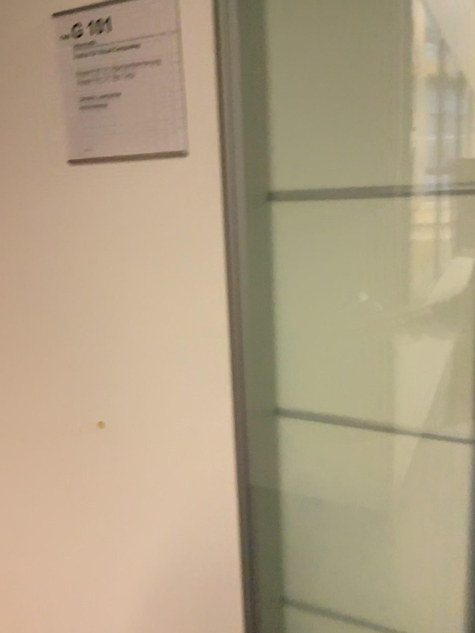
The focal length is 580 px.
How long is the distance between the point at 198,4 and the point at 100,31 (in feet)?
0.52

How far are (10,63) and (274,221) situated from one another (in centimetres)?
49

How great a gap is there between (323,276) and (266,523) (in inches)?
16.4

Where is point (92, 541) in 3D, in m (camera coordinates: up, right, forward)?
(-0.41, -0.27, 1.07)

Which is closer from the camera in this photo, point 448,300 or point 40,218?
point 448,300

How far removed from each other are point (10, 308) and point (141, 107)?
440mm

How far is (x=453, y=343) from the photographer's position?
82 centimetres

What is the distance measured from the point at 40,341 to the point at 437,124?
0.72 meters

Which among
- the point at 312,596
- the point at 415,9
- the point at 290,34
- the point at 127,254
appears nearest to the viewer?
the point at 415,9

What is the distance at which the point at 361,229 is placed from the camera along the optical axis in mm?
841

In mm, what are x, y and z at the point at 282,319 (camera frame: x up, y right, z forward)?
(-4, 68, 877)

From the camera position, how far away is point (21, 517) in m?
1.14

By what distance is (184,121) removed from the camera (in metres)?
0.80

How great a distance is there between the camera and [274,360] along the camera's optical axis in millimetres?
892

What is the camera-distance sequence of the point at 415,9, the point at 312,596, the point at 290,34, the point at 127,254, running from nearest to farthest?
1. the point at 415,9
2. the point at 290,34
3. the point at 127,254
4. the point at 312,596

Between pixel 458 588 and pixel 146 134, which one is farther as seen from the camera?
pixel 458 588

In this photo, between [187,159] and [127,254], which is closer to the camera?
[187,159]

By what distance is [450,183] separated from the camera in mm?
771

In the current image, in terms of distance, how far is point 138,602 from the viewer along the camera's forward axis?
3.46ft

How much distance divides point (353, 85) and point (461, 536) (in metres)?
0.68

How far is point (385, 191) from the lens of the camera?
0.81 metres

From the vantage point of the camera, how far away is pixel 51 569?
113 cm

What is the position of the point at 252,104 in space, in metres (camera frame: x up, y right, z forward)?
(0.31, 0.02, 0.84)
